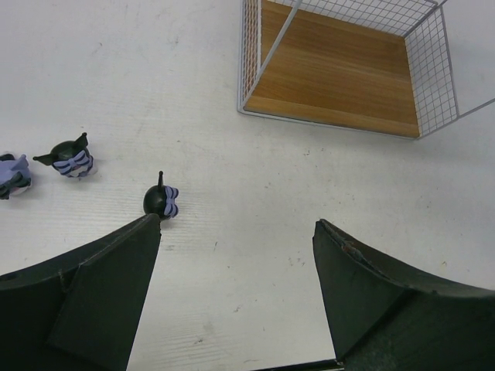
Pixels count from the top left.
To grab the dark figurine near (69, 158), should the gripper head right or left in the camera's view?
Left.
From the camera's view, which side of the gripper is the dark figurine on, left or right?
Left.
